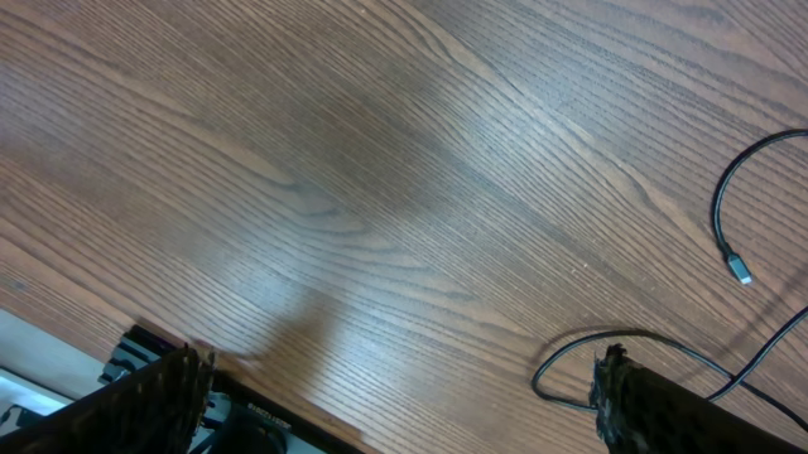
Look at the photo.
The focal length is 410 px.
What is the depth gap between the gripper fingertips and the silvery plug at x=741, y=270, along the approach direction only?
Projected onto the approach axis, the distance from the fingertips to the silvery plug at x=741, y=270 comes to 22.7 cm.
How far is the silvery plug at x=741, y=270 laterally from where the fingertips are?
To line the gripper up with the silvery plug at x=741, y=270, it needs to move 28.8 cm to the right.
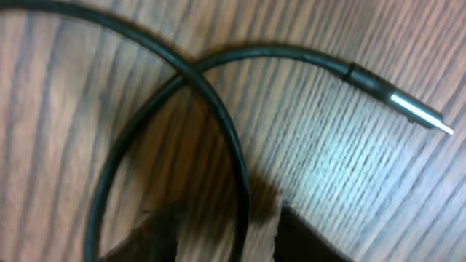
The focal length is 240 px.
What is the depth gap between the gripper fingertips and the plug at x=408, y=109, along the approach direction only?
Projected onto the approach axis, the distance from the fingertips to the plug at x=408, y=109 comes to 0.8 cm.
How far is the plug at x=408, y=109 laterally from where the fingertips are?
To line the gripper up with the plug at x=408, y=109, it needs to move 6.4 cm to the right.
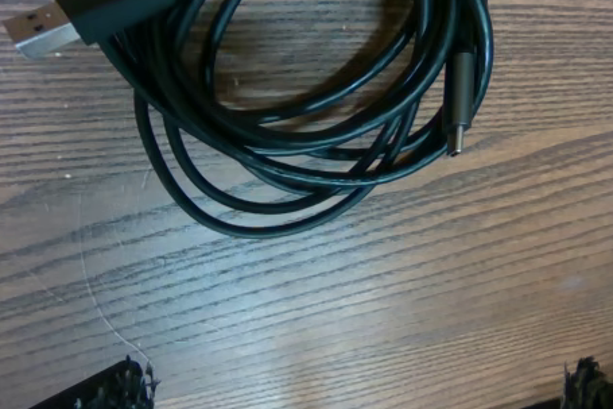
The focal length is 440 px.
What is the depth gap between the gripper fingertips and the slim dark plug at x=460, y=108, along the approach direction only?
Projected onto the approach axis, the distance from the fingertips to the slim dark plug at x=460, y=108 comes to 5.5 cm.
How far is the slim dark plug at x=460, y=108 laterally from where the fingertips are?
To line the gripper up with the slim dark plug at x=460, y=108, it needs to move 2.8 cm to the right.
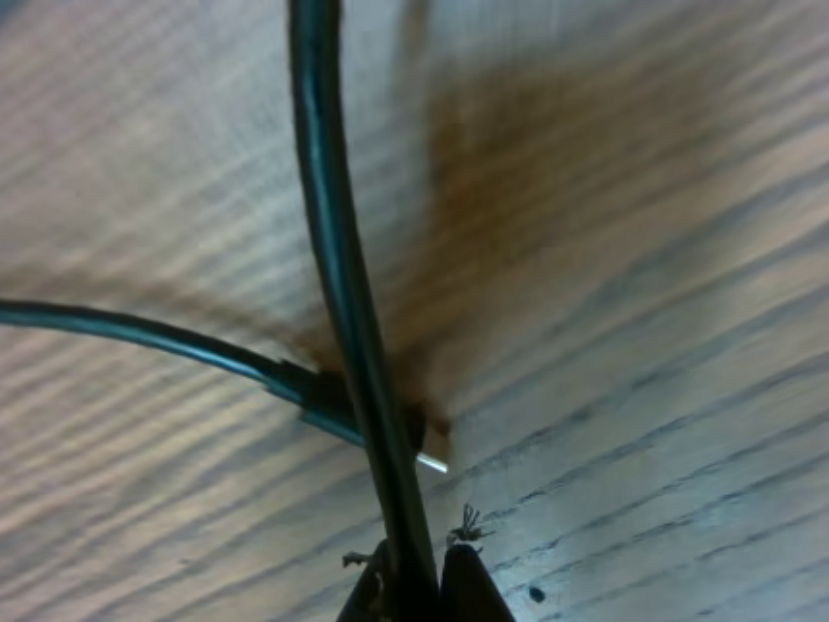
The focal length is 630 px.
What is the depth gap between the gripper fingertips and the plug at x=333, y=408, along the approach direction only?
Projected onto the approach axis, the distance from the fingertips to the plug at x=333, y=408 comes to 3.2 cm.
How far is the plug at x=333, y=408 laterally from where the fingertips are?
To line the gripper up with the plug at x=333, y=408, it needs to move 2.0 cm to the left.
